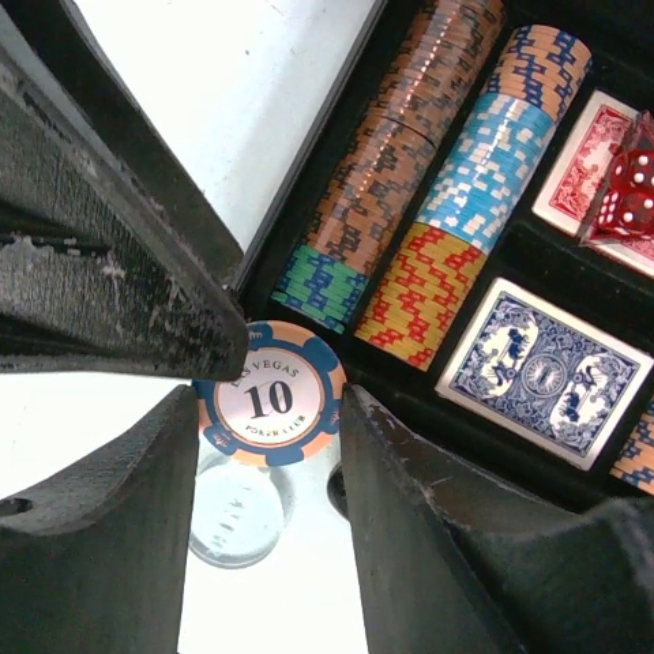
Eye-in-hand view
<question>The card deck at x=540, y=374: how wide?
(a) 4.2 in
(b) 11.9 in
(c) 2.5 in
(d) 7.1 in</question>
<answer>c</answer>
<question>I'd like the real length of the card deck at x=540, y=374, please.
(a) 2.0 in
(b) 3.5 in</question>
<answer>b</answer>
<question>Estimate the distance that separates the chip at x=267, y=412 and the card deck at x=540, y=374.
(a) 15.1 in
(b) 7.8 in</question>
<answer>b</answer>
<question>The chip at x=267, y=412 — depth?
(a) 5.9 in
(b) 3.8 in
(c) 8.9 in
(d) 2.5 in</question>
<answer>a</answer>
